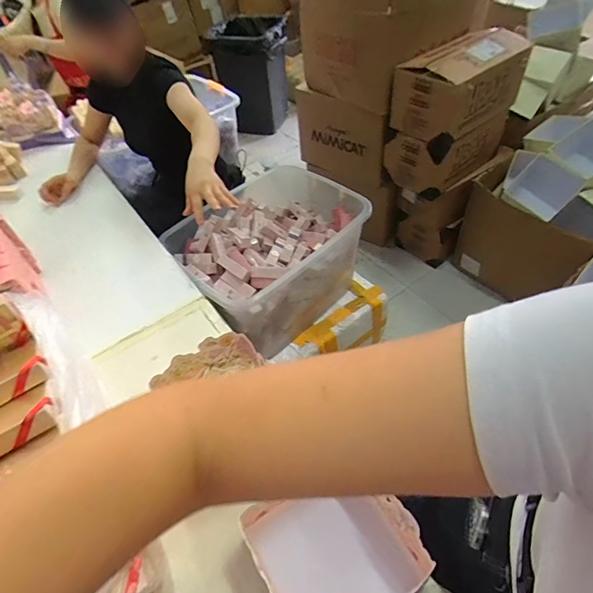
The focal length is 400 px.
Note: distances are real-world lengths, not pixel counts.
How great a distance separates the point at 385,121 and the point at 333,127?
0.34 metres

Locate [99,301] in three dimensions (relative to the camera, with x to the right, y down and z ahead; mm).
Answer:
(-466, 13, 939)

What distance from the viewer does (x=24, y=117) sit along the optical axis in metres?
1.40

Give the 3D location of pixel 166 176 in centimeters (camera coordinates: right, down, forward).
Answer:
(-45.6, -42.1, 139.7)

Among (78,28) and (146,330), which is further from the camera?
(78,28)

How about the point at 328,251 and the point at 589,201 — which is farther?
the point at 589,201

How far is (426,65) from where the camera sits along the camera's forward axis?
4.174 ft

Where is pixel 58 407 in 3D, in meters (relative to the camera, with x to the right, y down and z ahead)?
(-0.356, 0.166, 0.595)

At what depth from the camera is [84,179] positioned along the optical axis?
1254mm

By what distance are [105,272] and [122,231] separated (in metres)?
0.14

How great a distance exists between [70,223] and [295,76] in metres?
1.91

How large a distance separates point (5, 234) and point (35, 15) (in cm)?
149.1

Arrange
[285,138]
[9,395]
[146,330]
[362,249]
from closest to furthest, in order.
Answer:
[9,395] < [146,330] < [362,249] < [285,138]

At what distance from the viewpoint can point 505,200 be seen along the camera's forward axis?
142.8cm

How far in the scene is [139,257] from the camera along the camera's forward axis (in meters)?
1.03

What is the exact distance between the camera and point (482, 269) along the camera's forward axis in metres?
1.68

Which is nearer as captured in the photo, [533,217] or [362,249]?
[533,217]

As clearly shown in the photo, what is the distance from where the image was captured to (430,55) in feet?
4.26

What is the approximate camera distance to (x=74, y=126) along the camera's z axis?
160.5 cm

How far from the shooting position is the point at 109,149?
162.1cm

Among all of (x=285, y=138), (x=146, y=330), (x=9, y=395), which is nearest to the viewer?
(x=9, y=395)

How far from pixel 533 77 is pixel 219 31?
1.73m

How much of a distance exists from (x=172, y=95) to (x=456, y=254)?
1.31m
